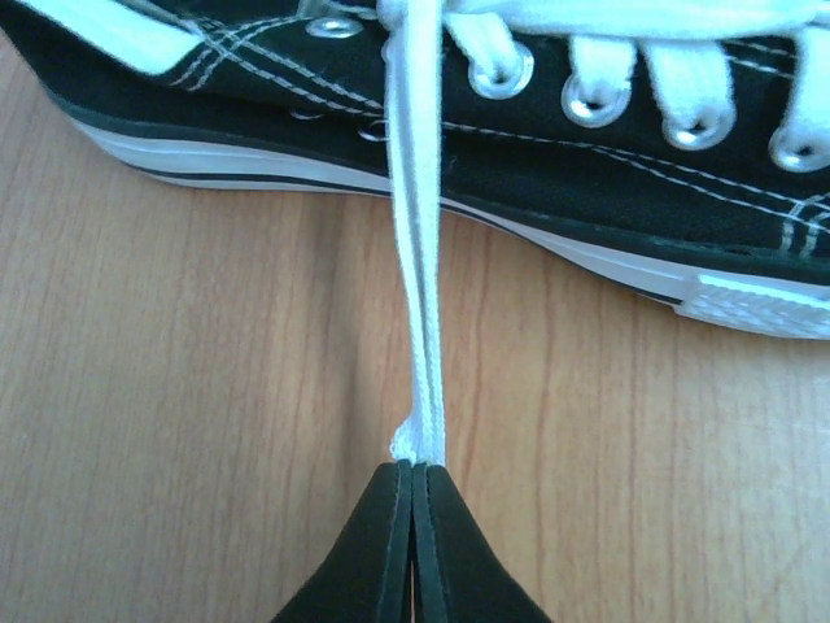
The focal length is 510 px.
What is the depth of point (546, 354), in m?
0.12
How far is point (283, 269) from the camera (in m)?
0.14
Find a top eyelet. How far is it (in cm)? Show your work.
Position in the image: (324, 26)
Edge pixels: (306, 27), (362, 27)
Span in pixels = 362 − 306 = 56 px
Real span ≈ 1.0 cm
Distance = focal length × real span ÷ span in pixels = 510 × 1.0 ÷ 56 = 9.1 cm
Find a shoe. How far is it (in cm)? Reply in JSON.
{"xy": [643, 136], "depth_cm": 8.3}
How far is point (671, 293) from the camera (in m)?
0.10
